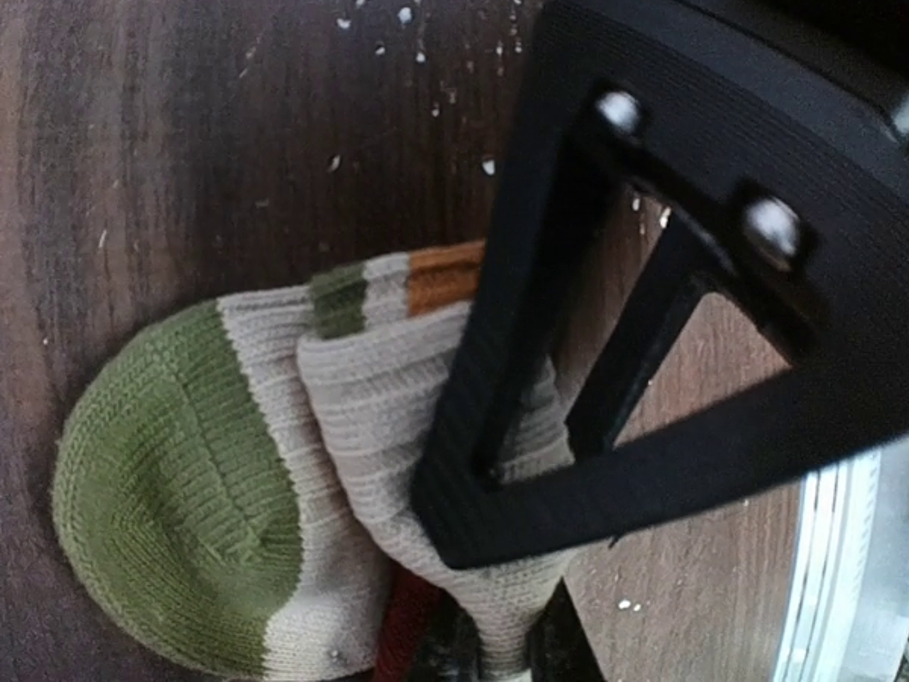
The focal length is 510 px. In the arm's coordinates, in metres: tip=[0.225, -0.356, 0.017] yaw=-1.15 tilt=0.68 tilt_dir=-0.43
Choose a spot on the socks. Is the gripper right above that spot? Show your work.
Socks: pixel (199, 470)
Going straight down, the gripper lands at: (464, 567)
Offset right in the picture ~ -0.054 m
Offset up in the picture ~ 0.031 m
Picture right, in the arm's axes = (cos(yaw), sin(yaw)) = (cos(-1.15), sin(-1.15)) = (0.408, -0.913)
Picture up, in the arm's axes = (-sin(yaw), cos(yaw)) = (0.913, 0.408)
Move = offset right * picture right + offset up * picture up = -0.054 * (0.408, -0.913) + 0.031 * (0.913, 0.408) = (0.006, 0.062) m
New position = tip + move = (0.225, -0.356) + (0.006, 0.062) = (0.231, -0.294) m
Distance to move = sqrt(0.006**2 + 0.062**2) = 0.062 m
Lined up (within 0.02 m)? 0.062 >= 0.02, so no
